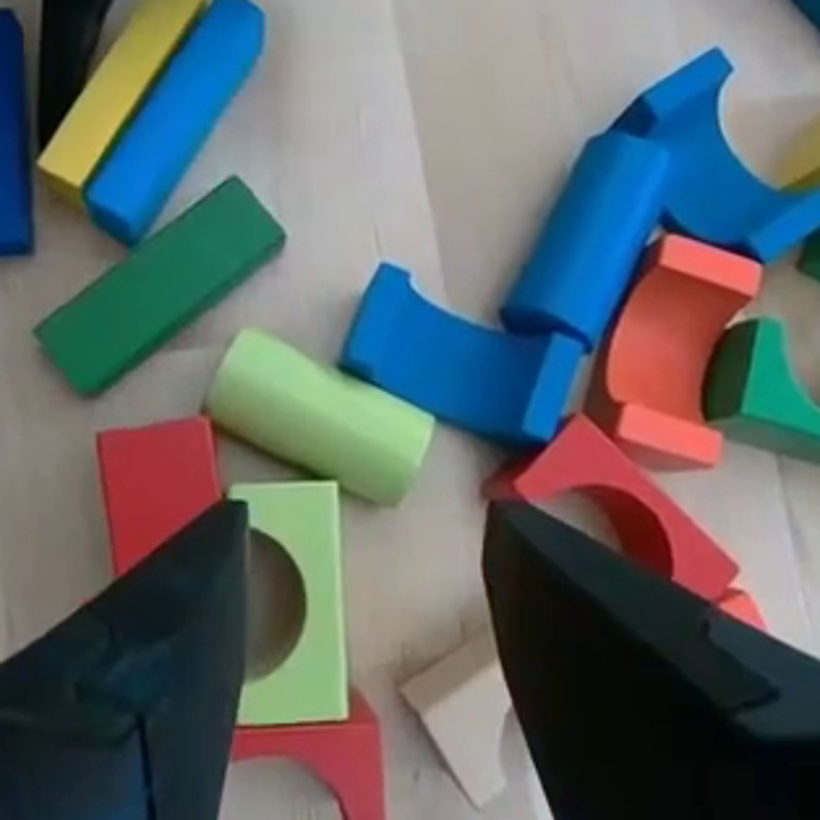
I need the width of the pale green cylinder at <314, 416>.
Just about 1.1 in.
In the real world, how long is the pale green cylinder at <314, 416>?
Around 2.3 in long.
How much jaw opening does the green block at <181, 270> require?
Something like 1.0 in.
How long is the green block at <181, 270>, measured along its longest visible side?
It measures roughly 2.9 in.
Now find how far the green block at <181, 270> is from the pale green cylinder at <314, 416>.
About 2.3 in.
